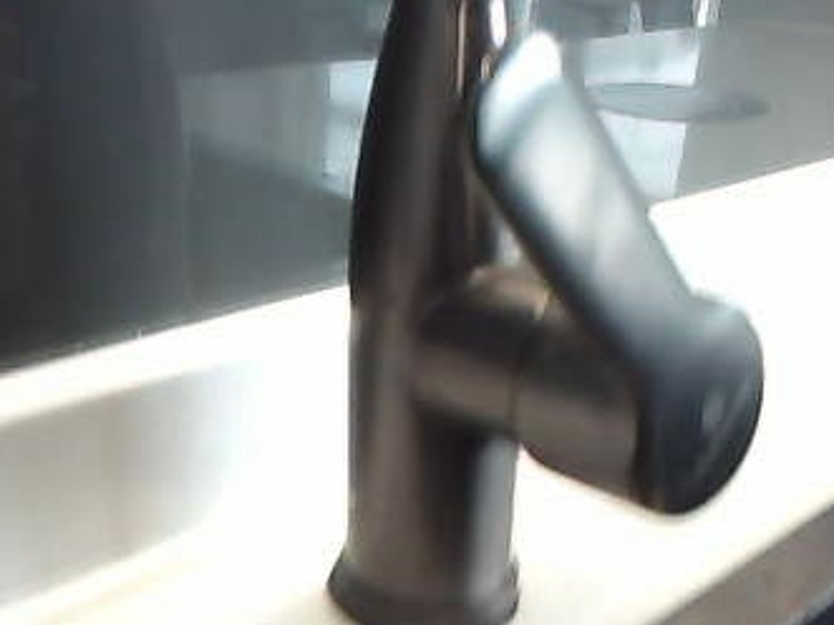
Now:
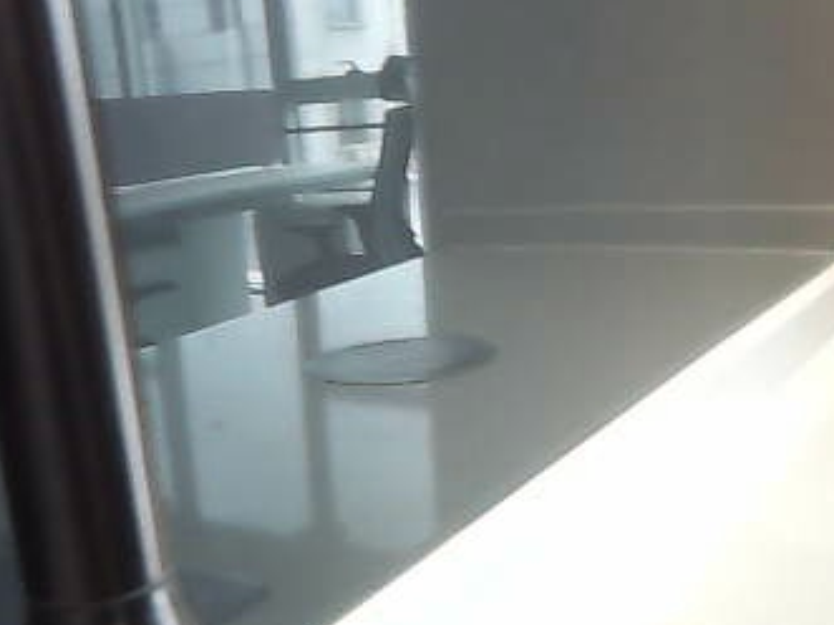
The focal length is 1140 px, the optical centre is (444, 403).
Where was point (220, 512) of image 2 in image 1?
hidden
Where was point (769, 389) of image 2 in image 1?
out of view
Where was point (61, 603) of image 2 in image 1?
out of view
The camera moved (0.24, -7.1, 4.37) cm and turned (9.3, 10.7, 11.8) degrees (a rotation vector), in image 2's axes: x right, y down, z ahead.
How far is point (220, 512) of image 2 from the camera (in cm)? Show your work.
Match in image 1: hidden, so can't triangulate
Depth by eye ≈ 33.9 cm
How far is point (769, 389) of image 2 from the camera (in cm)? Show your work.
Match in image 1: out of view, so can't triangulate
Depth by eye ≈ 77.7 cm
